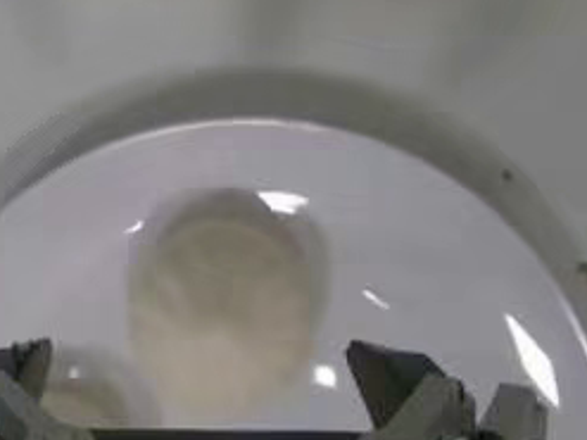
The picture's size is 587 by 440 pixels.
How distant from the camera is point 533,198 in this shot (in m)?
0.370

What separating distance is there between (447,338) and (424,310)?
0.054ft

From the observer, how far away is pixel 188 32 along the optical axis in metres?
0.348

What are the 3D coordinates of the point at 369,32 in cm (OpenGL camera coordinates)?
(3.3, 8.5, -35.8)

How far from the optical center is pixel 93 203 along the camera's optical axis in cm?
32.7

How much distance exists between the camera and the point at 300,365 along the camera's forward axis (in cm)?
35.7

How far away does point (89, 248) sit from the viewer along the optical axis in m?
0.332

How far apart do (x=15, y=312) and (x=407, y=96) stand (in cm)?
20.0

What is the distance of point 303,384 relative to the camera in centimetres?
35.8

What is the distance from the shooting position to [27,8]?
33.8 cm

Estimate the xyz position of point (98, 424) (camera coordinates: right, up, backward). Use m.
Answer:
(-0.088, -0.091, -0.344)

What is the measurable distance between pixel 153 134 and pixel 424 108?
0.124 metres

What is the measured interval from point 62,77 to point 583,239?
245mm

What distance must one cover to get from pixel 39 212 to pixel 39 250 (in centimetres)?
1.7

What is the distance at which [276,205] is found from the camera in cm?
34.5

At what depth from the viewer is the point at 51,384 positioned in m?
0.339

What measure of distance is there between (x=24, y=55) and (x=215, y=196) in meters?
0.109

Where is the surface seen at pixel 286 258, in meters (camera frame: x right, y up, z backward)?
(-0.005, -0.016, -0.351)
